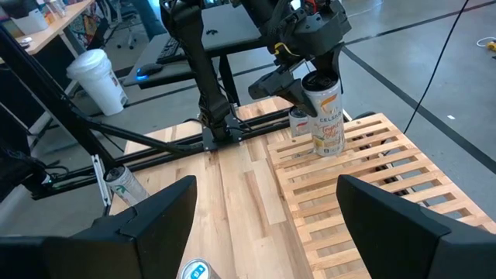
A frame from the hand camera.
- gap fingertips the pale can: 31.4 cm
